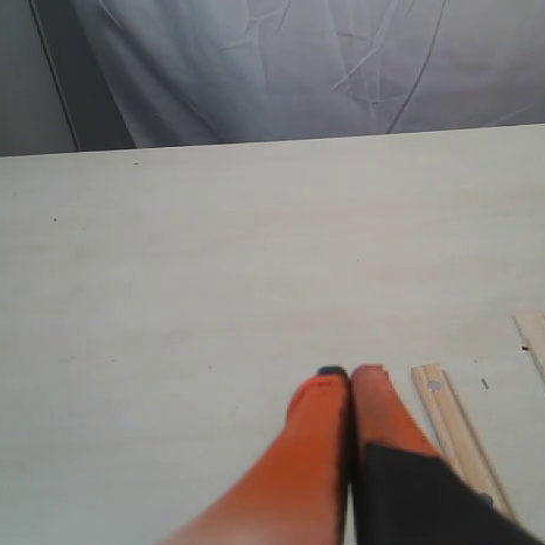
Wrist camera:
need to line up on the holed stick at (459, 438), how much each way
(in mm)
=> 60 mm to the right, 133 mm down
How far is the holed stick at (459, 438) in front of your fingers, counting only the direction they point, in mm?
=> approx. 159 mm
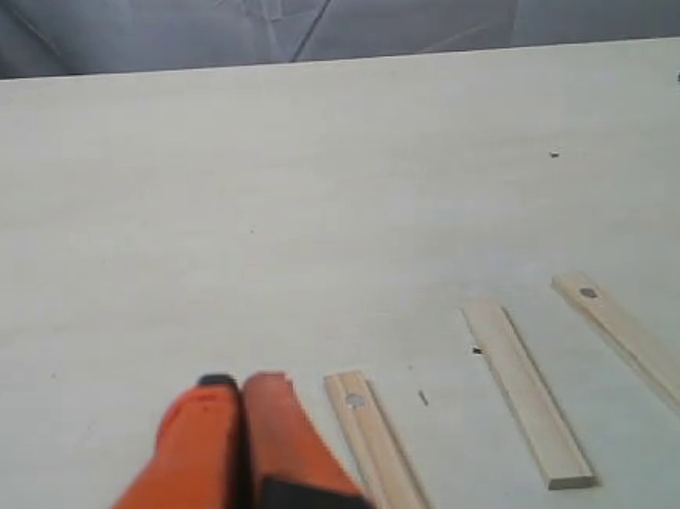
need to line up on the holed stick at (387, 469), how much each way
(in mm)
=> 60 mm to the right, 132 mm down
How far is the holed stick at (387, 469) in front of your fingers, counting only the direction they point, in mm?
=> approx. 160 mm
